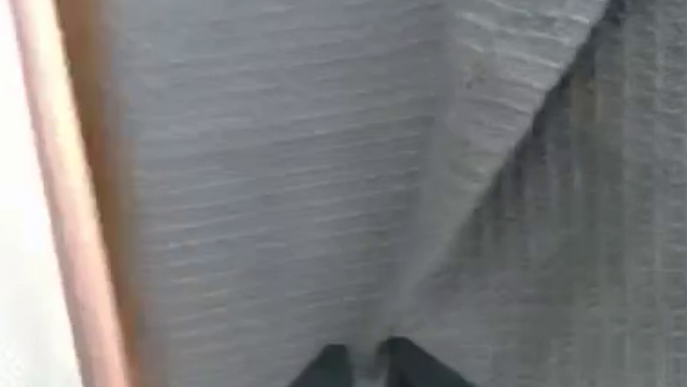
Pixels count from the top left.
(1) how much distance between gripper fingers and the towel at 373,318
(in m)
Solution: Distance is 0.016 metres.
